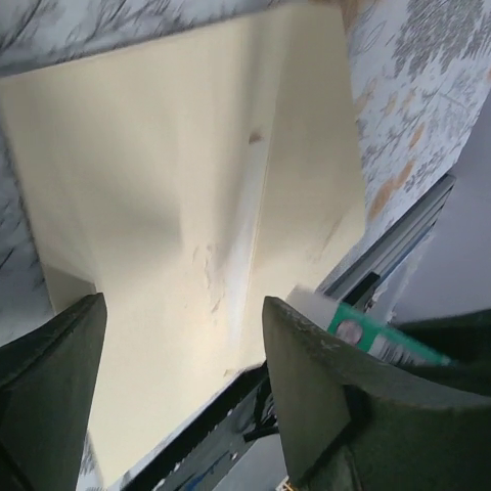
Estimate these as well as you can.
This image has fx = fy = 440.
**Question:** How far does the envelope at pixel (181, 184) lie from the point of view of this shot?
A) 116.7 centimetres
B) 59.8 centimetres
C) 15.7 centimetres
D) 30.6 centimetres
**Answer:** C

